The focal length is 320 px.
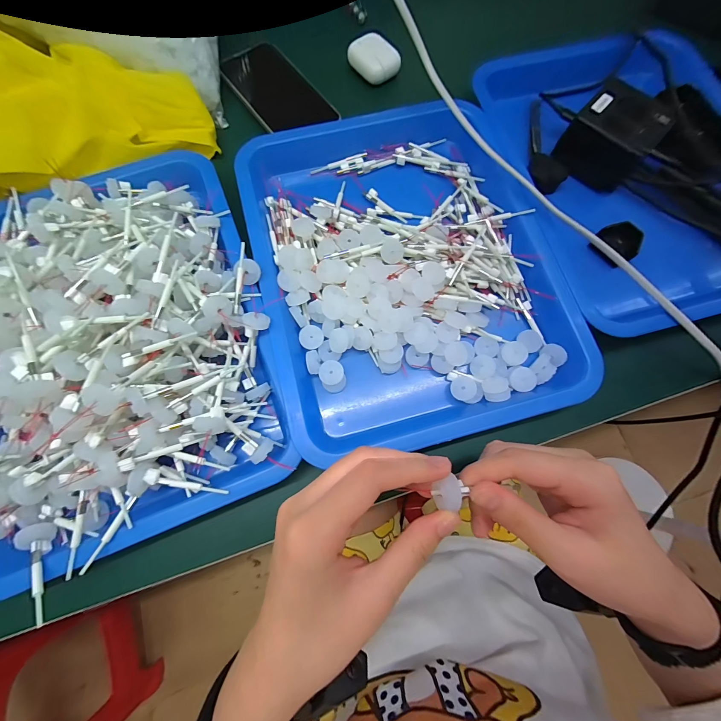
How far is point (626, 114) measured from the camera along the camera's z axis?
0.979 feet

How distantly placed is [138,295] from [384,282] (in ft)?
0.625

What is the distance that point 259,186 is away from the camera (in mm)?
313

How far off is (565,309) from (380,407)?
180 millimetres

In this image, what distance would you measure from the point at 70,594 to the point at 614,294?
508 mm

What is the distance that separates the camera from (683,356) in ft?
0.947

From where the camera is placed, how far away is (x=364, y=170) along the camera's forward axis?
0.338m

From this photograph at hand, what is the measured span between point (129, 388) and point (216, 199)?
0.642ft

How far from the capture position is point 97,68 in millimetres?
299

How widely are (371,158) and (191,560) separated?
436mm

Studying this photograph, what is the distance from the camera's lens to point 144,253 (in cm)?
24.2

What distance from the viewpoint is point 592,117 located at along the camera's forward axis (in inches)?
11.75

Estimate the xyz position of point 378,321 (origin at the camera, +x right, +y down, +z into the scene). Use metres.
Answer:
(0.015, -0.034, 0.271)

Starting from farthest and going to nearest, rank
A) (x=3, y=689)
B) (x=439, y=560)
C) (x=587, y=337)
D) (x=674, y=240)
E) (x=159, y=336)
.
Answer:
(x=3, y=689), (x=439, y=560), (x=674, y=240), (x=587, y=337), (x=159, y=336)

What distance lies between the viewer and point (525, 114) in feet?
1.174

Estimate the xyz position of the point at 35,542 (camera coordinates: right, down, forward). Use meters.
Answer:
(-0.233, 0.131, 0.227)

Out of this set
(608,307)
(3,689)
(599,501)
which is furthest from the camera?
(3,689)

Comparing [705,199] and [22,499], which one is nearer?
[22,499]

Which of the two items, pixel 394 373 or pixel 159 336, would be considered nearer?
pixel 159 336

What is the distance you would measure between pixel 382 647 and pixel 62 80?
64.4 cm

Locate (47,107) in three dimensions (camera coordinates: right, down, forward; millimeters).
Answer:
(-282, -227, 284)

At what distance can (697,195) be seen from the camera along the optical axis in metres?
0.322

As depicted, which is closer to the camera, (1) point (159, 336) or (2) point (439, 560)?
(1) point (159, 336)
